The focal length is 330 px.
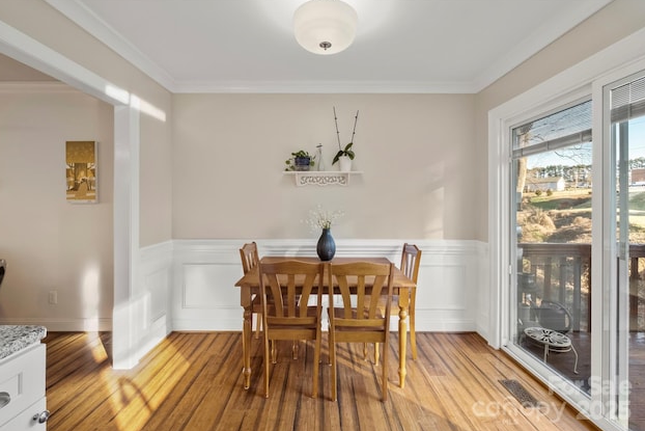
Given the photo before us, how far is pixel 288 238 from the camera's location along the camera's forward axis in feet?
11.6

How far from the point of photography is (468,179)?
350cm

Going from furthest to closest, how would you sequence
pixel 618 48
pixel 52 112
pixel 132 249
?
pixel 52 112
pixel 132 249
pixel 618 48

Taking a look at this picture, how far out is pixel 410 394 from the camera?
7.64 ft

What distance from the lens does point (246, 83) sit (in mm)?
3440

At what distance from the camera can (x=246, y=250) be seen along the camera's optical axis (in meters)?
2.91

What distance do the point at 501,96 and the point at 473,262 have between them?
1675 millimetres

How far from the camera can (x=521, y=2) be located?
2.11m

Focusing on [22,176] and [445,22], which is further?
[22,176]

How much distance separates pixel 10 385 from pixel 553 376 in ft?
10.2

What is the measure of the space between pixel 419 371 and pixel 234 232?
2.23 meters

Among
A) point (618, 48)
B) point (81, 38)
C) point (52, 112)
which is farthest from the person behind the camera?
point (52, 112)

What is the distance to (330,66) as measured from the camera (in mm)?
3070

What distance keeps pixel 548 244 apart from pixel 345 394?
193 centimetres

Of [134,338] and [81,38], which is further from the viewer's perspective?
[134,338]

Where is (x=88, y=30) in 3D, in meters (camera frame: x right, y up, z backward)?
(-1.64, 1.29, -2.29)

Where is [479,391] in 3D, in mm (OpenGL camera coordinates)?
(1145, -1278, -2374)

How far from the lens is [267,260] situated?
3.28 m

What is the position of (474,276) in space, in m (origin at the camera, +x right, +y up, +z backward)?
(1.62, -0.65, -3.48)

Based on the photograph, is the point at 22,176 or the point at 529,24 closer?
the point at 529,24

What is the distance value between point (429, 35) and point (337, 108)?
3.99 ft

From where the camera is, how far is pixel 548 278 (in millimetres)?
2557

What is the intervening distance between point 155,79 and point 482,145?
3.31 m
